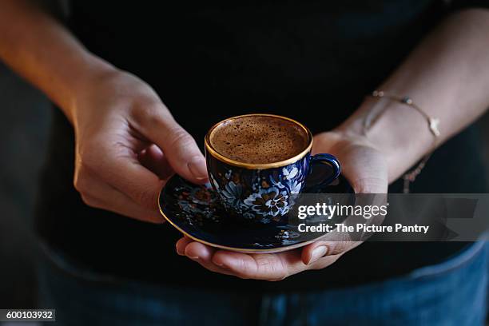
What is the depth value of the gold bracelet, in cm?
56.3

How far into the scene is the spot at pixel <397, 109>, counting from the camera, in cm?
56.3

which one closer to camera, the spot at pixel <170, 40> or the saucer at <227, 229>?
saucer at <227, 229>

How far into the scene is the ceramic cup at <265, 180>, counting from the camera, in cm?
46.2

